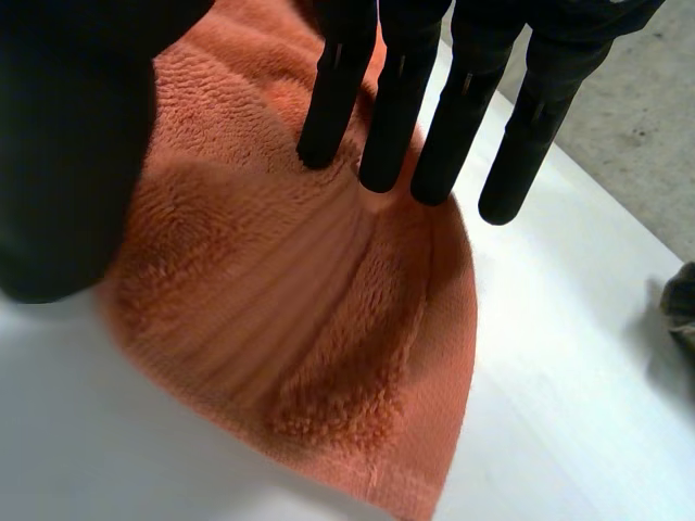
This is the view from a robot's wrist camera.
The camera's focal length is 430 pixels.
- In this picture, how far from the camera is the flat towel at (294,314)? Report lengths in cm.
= 12.1
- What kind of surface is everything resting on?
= It is resting on a smooth white surface.
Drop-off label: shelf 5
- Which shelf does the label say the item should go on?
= Shelf 5
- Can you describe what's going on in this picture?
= Black robotic fingers reach over a fluffy orange-brown cloth on a smooth white surface. A mottled grey area shows in the upper right corner, and part of a dark object is visible at the right edge.
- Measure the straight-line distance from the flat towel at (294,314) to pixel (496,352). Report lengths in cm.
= 8.8
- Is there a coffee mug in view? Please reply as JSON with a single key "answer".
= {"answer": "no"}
